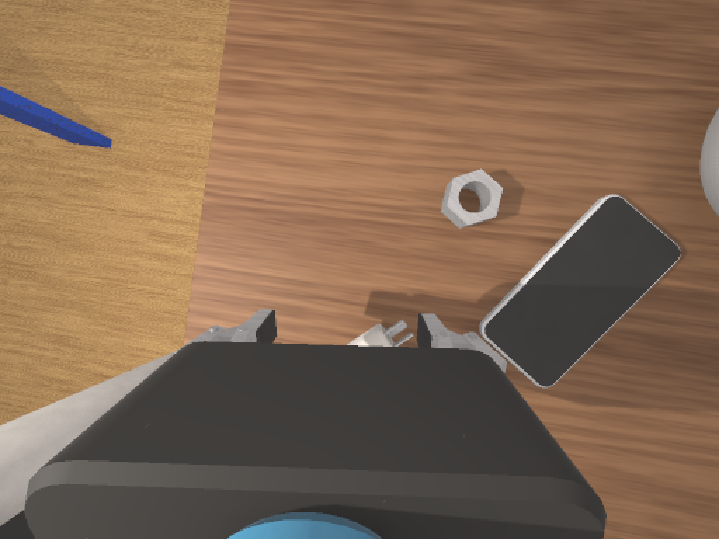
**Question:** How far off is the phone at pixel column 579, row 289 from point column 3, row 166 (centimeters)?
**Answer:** Just about 177.0 cm.

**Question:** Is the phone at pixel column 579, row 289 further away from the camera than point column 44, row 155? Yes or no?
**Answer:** no

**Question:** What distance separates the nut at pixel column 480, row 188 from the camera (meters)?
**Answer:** Its depth is about 0.210 m.

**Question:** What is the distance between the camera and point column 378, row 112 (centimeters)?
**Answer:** About 22.6 cm from the camera.

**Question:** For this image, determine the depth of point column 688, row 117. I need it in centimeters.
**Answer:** The camera is 21.0 cm from point column 688, row 117.

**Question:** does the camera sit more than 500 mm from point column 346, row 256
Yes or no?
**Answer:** no

